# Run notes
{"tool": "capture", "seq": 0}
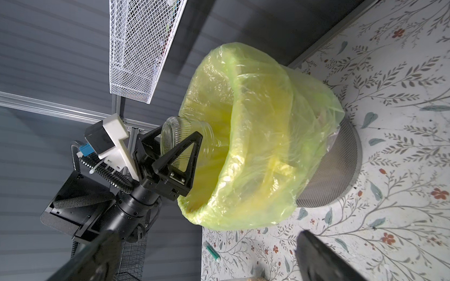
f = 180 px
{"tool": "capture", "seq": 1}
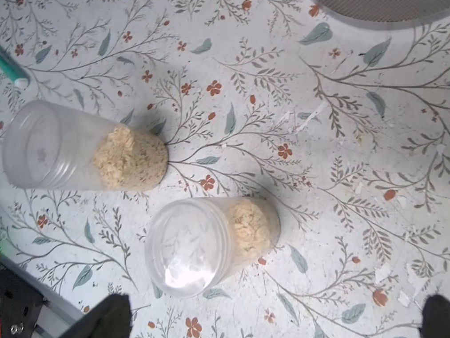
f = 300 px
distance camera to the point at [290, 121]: 11.3 in.
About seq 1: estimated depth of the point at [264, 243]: 9.9 in.
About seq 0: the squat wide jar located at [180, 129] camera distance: 11.9 in.
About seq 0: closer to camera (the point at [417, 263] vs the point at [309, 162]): The point at [309, 162].
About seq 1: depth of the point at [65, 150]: 9.7 in.
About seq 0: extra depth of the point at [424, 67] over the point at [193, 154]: 1.9 in.
